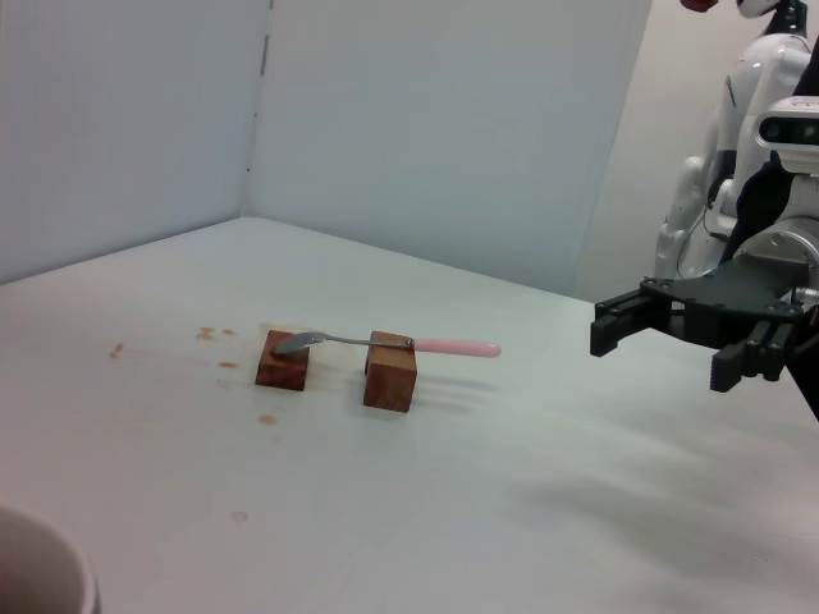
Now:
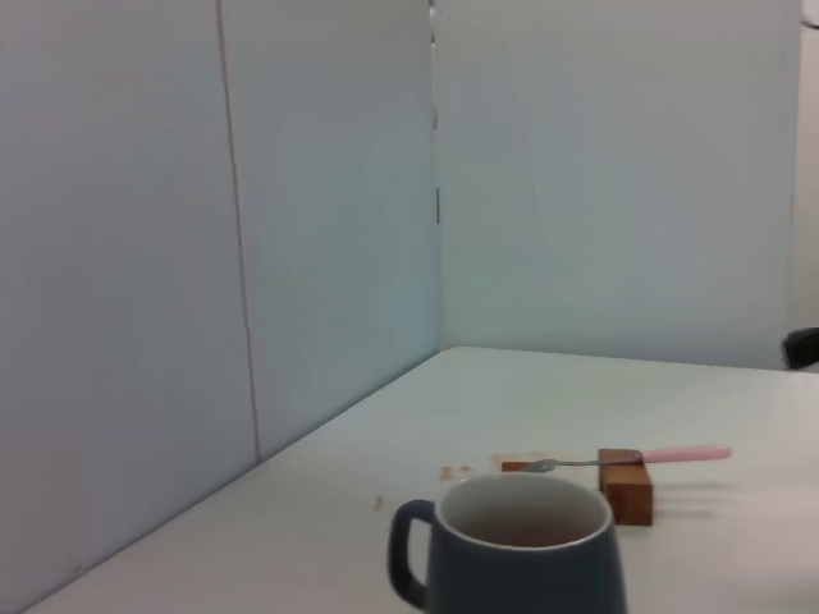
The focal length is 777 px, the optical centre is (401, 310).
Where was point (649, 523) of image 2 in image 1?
[405, 410]
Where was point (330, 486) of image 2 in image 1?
[65, 326]
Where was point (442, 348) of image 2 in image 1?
[240, 215]
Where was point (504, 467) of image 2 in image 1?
[270, 335]
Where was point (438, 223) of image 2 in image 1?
[259, 75]
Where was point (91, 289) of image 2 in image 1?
out of view
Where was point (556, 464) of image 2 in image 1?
[324, 338]
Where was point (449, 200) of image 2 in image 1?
[276, 52]
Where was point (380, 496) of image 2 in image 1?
[121, 345]
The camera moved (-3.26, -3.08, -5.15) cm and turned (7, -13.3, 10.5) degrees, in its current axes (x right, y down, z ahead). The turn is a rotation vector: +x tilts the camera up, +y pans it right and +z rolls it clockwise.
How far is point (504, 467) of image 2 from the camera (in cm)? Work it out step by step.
Same point in image 1: (270, 335)
Lens distortion: small
Corrected for the turn = (270, 335) rotated by (-7, 13.3, -10.5) degrees = (466, 437)
Disparity in x = 466 − 504 = -38 px
Pixels from centre = 466 − 401 = 65 px
Depth = (focal length × move right − pixels from centre × move ahead) / disparity = (777 × (-3.26) − 65 × (-5.15)) / (-38) = (-2533.02 − (-334.75)) / (-38) = -2198.27 / (-38) = 57.8 cm
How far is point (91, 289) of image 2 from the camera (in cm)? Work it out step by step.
Same point in image 1: out of view, so can't triangulate
Estimated depth ≈ 50.0 cm
